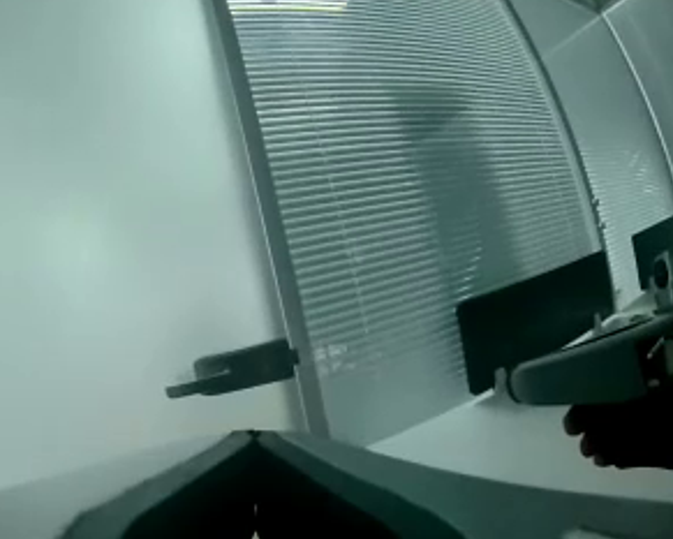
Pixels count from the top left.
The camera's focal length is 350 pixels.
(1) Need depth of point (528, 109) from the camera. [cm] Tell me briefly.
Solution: Point (528, 109) sits 116.6 cm from the camera.
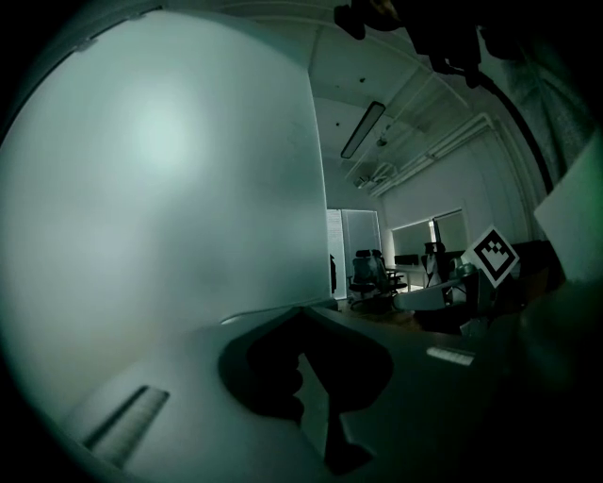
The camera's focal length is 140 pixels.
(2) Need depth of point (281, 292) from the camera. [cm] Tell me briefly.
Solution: Point (281, 292) sits 20.2 cm from the camera.
